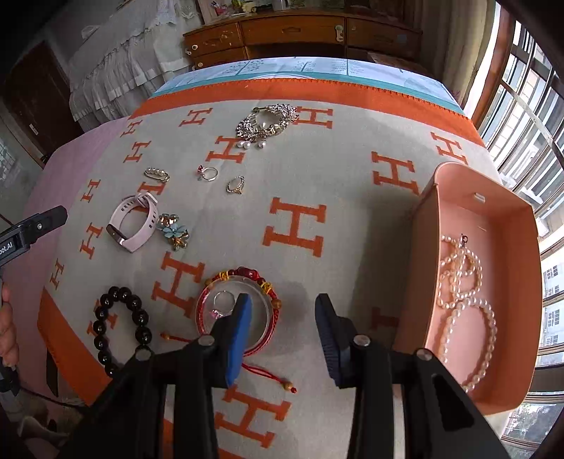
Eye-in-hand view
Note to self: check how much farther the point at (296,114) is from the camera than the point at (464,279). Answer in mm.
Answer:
102 millimetres.
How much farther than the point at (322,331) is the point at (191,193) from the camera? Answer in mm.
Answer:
96 millimetres.
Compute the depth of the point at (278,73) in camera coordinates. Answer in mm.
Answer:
295 millimetres.
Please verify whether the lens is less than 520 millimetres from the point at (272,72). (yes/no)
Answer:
Yes.
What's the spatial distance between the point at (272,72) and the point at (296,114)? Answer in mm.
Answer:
173 millimetres.
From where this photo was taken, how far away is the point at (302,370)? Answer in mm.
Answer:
124 millimetres.
